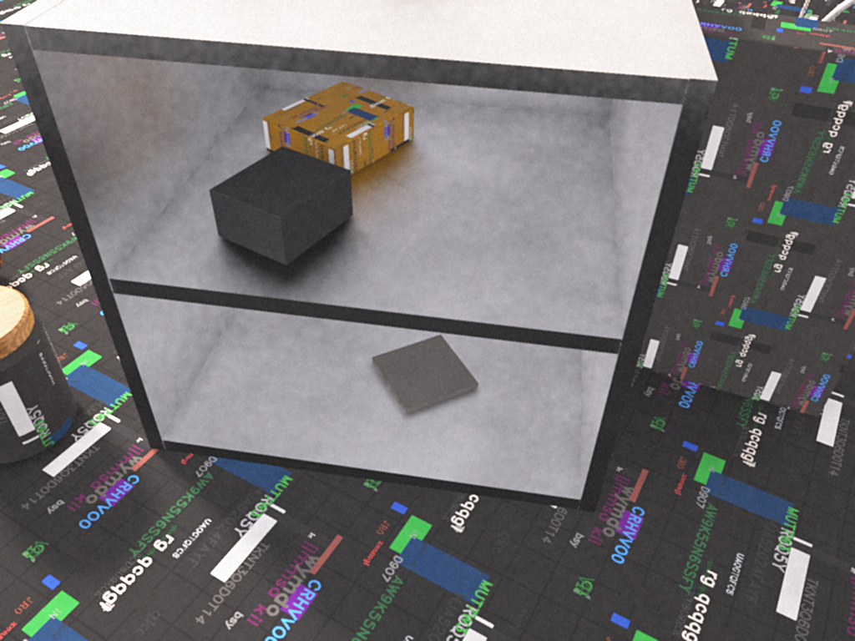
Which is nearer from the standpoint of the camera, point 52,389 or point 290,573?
point 290,573

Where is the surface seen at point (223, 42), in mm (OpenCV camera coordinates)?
(-91, -124, 332)

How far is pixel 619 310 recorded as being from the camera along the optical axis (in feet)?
1.40

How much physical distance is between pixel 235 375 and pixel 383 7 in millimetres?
321

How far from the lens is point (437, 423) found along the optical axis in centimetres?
55.2

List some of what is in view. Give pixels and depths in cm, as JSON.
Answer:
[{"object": "box", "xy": [282, 204], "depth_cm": 43.9}]

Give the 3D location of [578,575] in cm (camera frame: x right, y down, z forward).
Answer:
(9.6, 16.2, 47.3)

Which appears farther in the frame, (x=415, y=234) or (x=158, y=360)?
(x=158, y=360)

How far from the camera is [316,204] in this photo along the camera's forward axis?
45.4cm

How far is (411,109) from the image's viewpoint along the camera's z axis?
558 mm

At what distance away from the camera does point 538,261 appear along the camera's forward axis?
1.507ft

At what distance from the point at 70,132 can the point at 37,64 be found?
0.04 metres

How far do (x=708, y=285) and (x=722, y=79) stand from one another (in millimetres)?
153

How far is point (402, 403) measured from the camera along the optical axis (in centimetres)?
56.0

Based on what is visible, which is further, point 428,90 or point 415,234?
point 428,90

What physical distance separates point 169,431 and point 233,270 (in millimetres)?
162

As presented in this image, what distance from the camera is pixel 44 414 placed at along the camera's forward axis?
0.52m

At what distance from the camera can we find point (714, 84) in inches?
12.18
